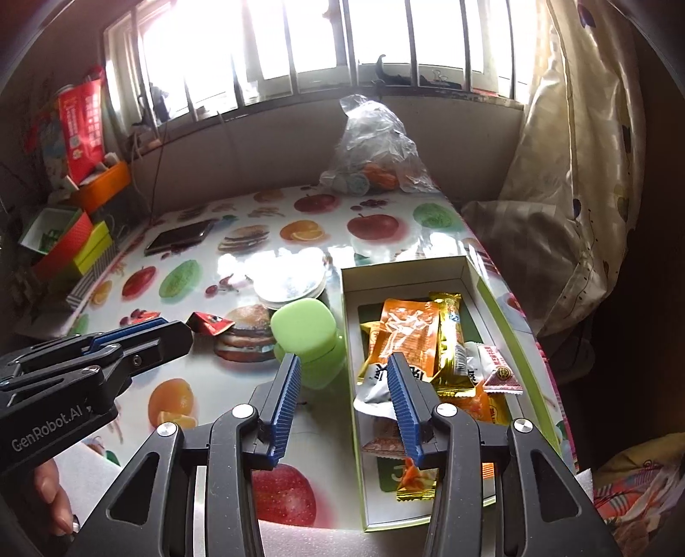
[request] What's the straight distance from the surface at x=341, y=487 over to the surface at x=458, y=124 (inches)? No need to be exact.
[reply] 28 in
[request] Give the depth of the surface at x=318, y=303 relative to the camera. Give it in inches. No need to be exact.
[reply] 8 in
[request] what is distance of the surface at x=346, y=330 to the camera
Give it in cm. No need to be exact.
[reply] 23 cm
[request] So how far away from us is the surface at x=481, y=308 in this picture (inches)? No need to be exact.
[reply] 10 in
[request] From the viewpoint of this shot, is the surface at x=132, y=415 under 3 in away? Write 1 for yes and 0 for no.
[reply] 0
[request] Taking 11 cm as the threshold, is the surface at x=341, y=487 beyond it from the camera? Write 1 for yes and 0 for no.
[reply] 1
